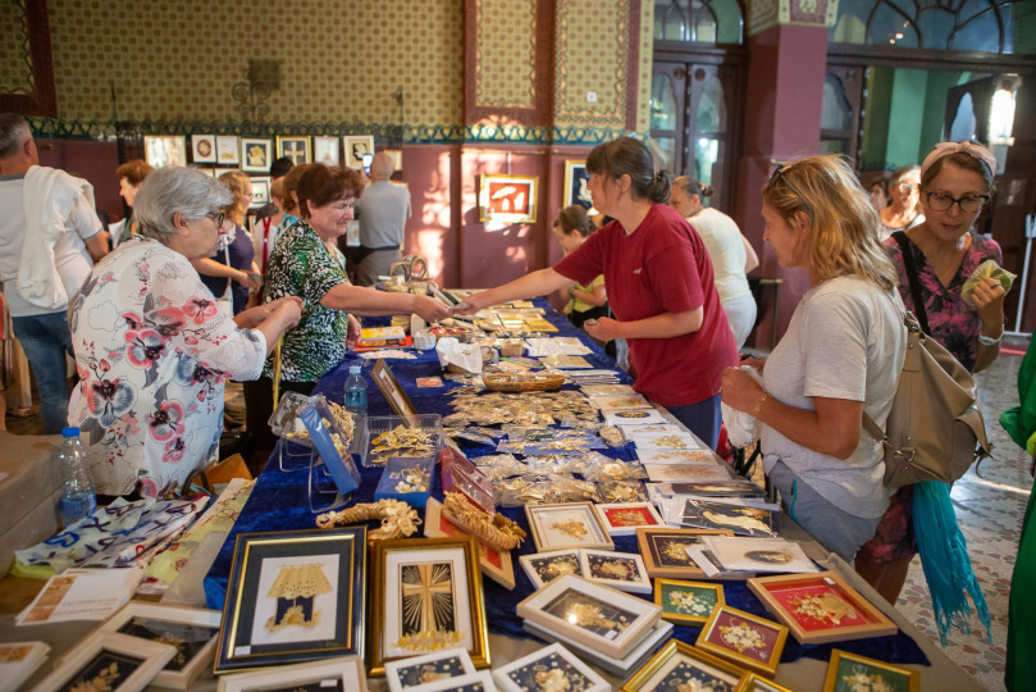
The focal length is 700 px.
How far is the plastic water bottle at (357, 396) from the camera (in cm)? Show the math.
Opposite edges: (354, 365), (357, 420)
Physical size ≈ 21.7 cm
Size in pixels = √((357 − 354)² + (420 − 365)²) = 55 px
Distance from the camera = focal length × physical size ÷ size in pixels = 700 × 21.7 ÷ 55 = 276.2 cm
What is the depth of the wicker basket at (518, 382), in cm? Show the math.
Opposite edges: (483, 384), (564, 380)
Physical size ≈ 34.9 cm
Size in pixels = √((564 − 483)² + (384 − 380)²) = 81 px
Distance from the camera = focal length × physical size ÷ size in pixels = 700 × 34.9 ÷ 81 = 301.6 cm
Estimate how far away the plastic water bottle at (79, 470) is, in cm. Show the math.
Opposite edges: (75, 426), (75, 522)
Physical size ≈ 26.8 cm
Size in pixels = 522 − 426 = 96 px
Distance from the camera = focal length × physical size ÷ size in pixels = 700 × 26.8 ÷ 96 = 195.4 cm
